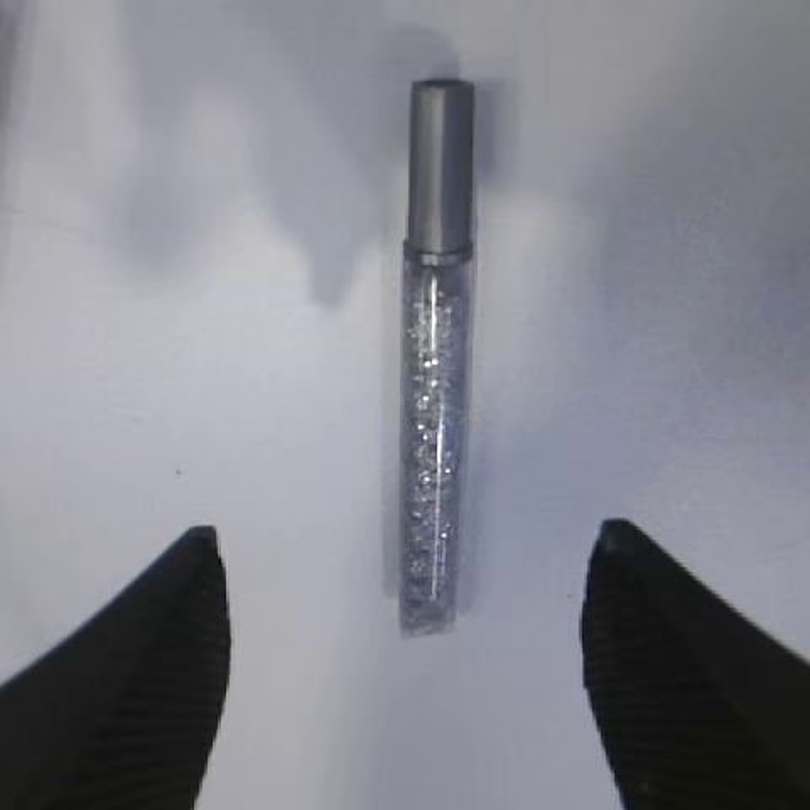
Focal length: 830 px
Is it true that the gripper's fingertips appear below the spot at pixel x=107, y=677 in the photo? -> no
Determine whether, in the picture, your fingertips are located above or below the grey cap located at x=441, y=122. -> below
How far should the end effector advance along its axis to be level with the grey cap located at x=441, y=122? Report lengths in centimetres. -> 5.4 centimetres
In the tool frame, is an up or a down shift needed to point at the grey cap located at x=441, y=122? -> up
